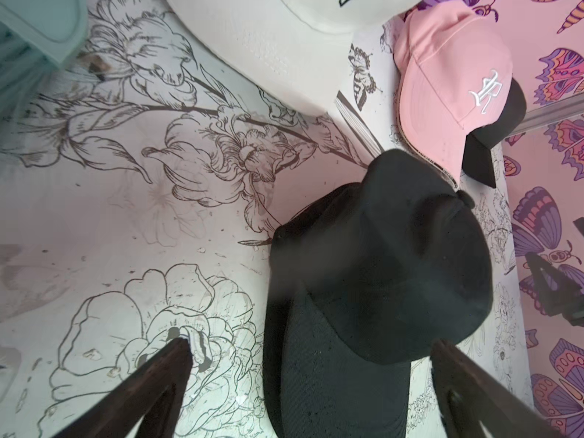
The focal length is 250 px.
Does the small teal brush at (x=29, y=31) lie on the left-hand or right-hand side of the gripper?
Left.

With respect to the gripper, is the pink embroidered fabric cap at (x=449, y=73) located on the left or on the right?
Right.

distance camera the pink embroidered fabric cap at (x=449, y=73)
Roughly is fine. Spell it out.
Thirteen inches.

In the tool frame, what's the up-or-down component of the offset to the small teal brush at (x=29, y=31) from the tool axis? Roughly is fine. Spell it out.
Up: four inches.

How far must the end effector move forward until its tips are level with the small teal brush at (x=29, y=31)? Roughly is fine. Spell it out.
Three inches.

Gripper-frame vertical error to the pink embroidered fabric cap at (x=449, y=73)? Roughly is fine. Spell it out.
Up: four inches.

